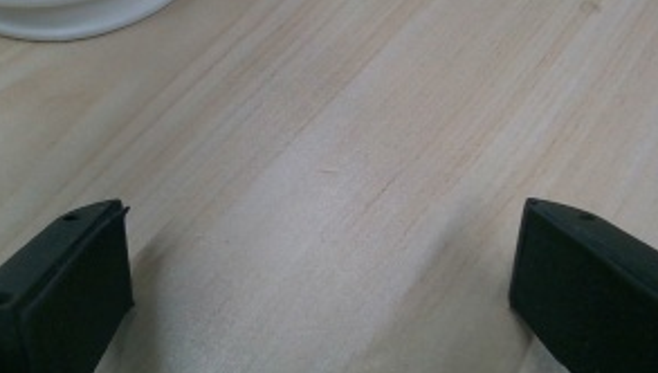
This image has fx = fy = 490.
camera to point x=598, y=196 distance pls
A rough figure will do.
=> Approximately 5 inches.
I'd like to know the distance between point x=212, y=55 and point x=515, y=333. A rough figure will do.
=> I'd say 4 inches.
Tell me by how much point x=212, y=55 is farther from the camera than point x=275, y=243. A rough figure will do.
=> By about 1 inch.
